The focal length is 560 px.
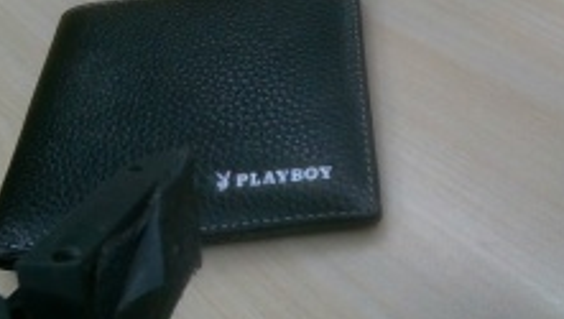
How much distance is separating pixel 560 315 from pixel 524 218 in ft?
0.087

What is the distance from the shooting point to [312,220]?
0.146 metres

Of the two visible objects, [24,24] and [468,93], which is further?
[24,24]

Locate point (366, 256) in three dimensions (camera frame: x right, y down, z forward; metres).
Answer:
(0.023, 0.026, 0.150)

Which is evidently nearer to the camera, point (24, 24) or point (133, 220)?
point (133, 220)

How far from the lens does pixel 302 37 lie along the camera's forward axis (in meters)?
0.179

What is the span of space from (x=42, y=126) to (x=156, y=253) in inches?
4.84

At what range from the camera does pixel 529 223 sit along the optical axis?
0.462 feet

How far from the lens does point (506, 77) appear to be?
0.545 ft

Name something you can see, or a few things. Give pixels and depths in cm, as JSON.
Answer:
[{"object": "wallet", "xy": [200, 108], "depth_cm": 17.3}]

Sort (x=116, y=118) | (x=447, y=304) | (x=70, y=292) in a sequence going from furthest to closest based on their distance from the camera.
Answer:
(x=116, y=118)
(x=447, y=304)
(x=70, y=292)

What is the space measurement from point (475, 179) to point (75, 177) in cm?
11.6

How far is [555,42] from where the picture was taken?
0.167 m

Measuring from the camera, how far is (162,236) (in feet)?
0.273

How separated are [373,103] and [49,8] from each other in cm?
15.6

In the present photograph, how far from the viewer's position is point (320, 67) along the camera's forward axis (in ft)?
0.560

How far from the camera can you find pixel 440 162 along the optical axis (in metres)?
0.158

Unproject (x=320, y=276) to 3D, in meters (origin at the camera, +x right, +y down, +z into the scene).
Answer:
(0.011, 0.032, 0.151)
